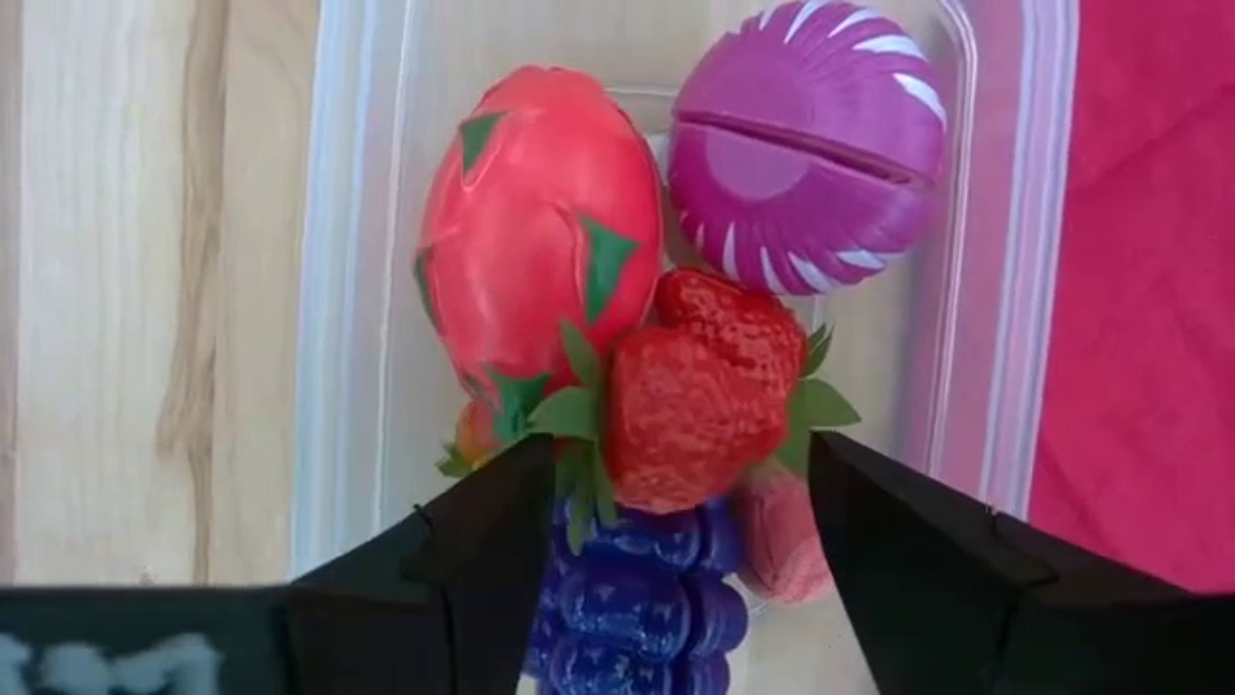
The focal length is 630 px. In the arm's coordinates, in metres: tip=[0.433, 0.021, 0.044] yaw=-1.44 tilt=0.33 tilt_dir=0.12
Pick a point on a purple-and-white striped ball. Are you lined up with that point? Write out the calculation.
Purple-and-white striped ball: pixel (807, 143)
Spot straight below the gripper: (680, 456)
Error right in the picture ≈ 0.022 m
Error up in the picture ≈ 0.056 m
Picture right, in the arm's axes = (cos(yaw), sin(yaw)) = (cos(-1.44), sin(-1.44)) = (0.130, -0.991)
Picture up, in the arm's axes = (-sin(yaw), cos(yaw)) = (0.991, 0.130)
Move = error right * picture right + error up * picture up = 0.022 * (0.130, -0.991) + 0.056 * (0.991, 0.130) = (0.058, -0.015) m
New position = tip + move = (0.433, 0.021) + (0.058, -0.015) = (0.491, 0.006) m
Distance to move = sqrt(0.058^2 + (-0.015)^2) = 0.060 m
Lined up (within 0.02 m)? 0.060 >= 0.02, so no
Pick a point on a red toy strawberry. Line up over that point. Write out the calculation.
Red toy strawberry: pixel (689, 402)
Spot straight below the gripper: (680, 456)
Error right in the picture ≈ 0.001 m
Error up in the picture ≈ 0.010 m
Picture right, in the arm's axes = (cos(yaw), sin(yaw)) = (cos(-1.44), sin(-1.44)) = (0.130, -0.991)
Picture up, in the arm's axes = (-sin(yaw), cos(yaw)) = (0.991, 0.130)
Move = error right * picture right + error up * picture up = 0.001 * (0.130, -0.991) + 0.010 * (0.991, 0.130) = (0.010, 0.000) m
New position = tip + move = (0.433, 0.021) + (0.010, 0.000) = (0.443, 0.021) m
Distance to move = sqrt(0.010^2 + 0.000^2) = 0.010 m
Lined up before the move (within 0.02 m)? 0.010 < 0.02, so yes
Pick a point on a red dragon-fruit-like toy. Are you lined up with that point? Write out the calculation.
Red dragon-fruit-like toy: pixel (531, 213)
Spot straight below the gripper: (680, 456)
Error right in the picture ≈ -0.026 m
Error up in the picture ≈ 0.042 m
Picture right, in the arm's axes = (cos(yaw), sin(yaw)) = (cos(-1.44), sin(-1.44)) = (0.130, -0.991)
Picture up, in the arm's axes = (-sin(yaw), cos(yaw)) = (0.991, 0.130)
Move = error right * picture right + error up * picture up = -0.026 * (0.130, -0.991) + 0.042 * (0.991, 0.130) = (0.038, 0.031) m
New position = tip + move = (0.433, 0.021) + (0.038, 0.031) = (0.471, 0.052) m
Distance to move = sqrt(0.038^2 + 0.031^2) = 0.049 m
Lined up (within 0.02 m)? 0.049 >= 0.02, so no
